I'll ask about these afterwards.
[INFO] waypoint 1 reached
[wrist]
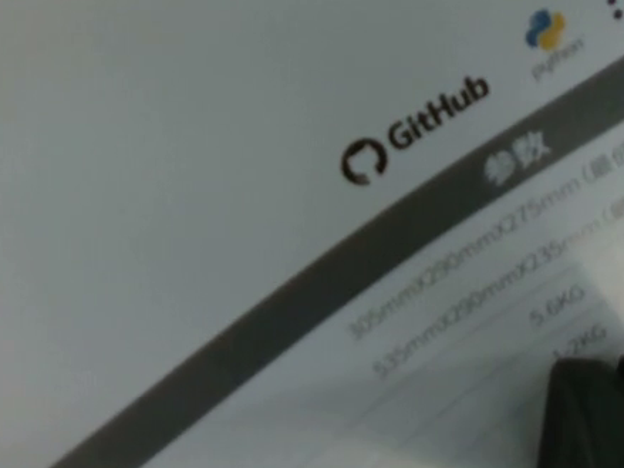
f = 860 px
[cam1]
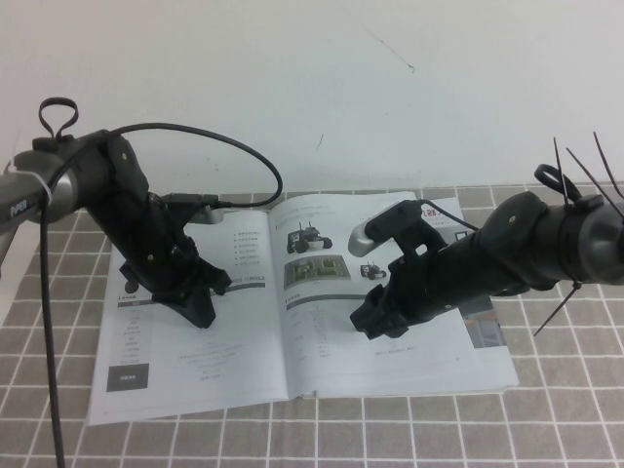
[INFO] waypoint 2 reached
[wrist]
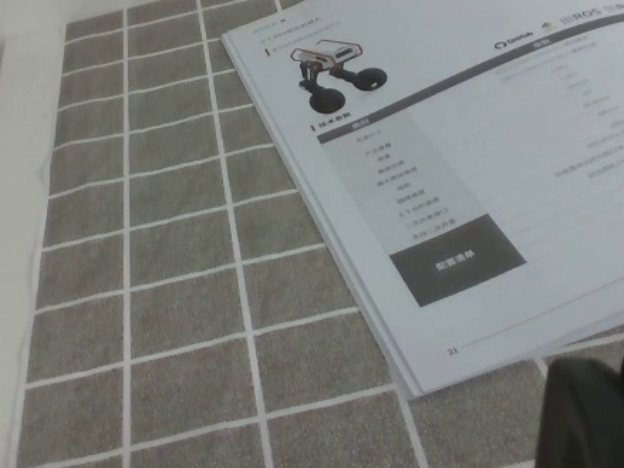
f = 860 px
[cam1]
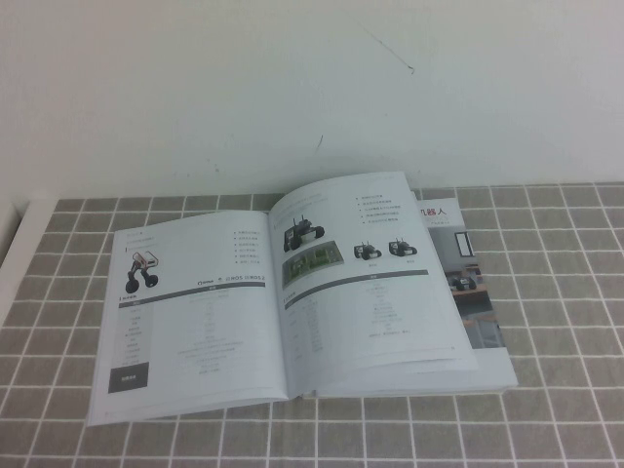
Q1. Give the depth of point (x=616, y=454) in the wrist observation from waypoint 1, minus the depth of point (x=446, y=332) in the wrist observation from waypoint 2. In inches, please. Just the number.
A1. -9.3

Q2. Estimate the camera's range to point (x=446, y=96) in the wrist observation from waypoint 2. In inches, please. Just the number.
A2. 16.6

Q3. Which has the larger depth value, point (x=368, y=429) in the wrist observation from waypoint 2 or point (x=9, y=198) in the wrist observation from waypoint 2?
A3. point (x=9, y=198) in the wrist observation from waypoint 2

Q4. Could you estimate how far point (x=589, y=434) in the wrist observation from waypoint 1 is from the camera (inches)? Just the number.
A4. 3.6

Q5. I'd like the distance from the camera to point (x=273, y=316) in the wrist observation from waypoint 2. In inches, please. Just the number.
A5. 13.6

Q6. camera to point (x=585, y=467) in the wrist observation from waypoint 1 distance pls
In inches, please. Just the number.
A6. 3.6

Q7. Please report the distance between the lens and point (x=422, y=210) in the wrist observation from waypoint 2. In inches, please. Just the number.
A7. 14.6

